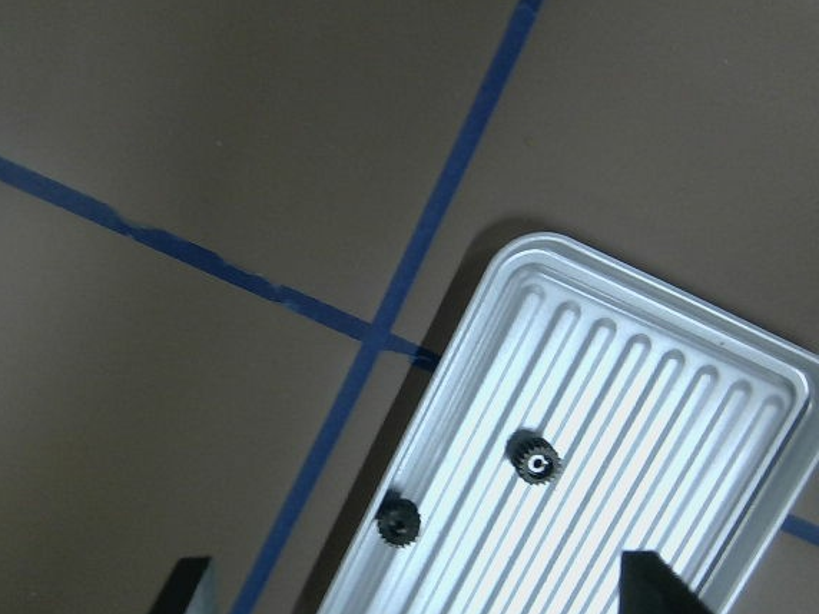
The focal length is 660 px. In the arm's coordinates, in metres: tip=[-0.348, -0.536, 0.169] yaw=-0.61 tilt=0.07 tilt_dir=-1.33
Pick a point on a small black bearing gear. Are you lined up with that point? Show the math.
Small black bearing gear: at (397, 515)
Going straight down, the gripper lands at: (372, 402)
Offset right in the image ≈ 0.011 m
Offset up in the image ≈ -0.056 m
Image right, in the arm's axes = (cos(yaw), sin(yaw)) = (cos(-0.61), sin(-0.61)) = (0.820, -0.573)
Image up, in the arm's axes = (-sin(yaw), cos(yaw)) = (0.573, 0.820)
Move = offset right × image right + offset up × image up = 0.011 × (0.820, -0.573) + (-0.056) × (0.573, 0.820) = (-0.023, -0.052) m
Goal = tip + move = (-0.348, -0.536) + (-0.023, -0.052) = (-0.371, -0.588) m
Length of the move = √((-0.023)² + (-0.052)²) = 0.057 m
Lined up (within 0.02 m)? 0.057 ≥ 0.02, so no
